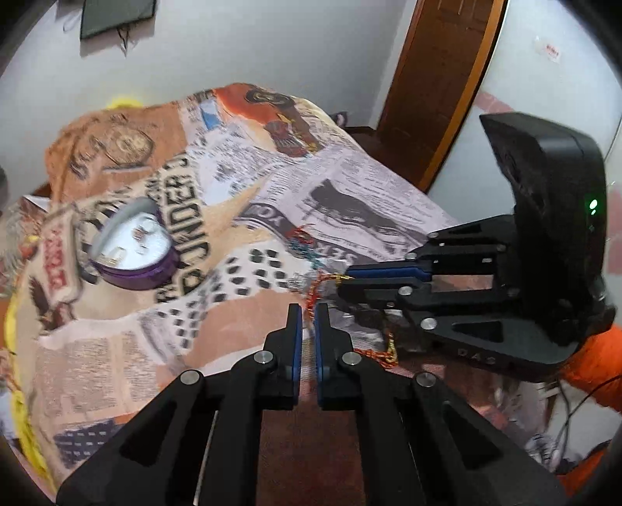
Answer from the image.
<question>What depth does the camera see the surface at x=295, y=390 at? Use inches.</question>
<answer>about 2.7 inches</answer>
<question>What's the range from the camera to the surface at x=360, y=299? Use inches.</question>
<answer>about 5.9 inches</answer>
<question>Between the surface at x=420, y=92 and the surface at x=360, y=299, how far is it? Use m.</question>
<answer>about 2.068 metres</answer>
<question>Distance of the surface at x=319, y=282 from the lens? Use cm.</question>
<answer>about 18.8 centimetres</answer>
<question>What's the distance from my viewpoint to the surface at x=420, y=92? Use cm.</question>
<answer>about 148.7 centimetres</answer>
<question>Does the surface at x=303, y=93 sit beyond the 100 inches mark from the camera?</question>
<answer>no</answer>
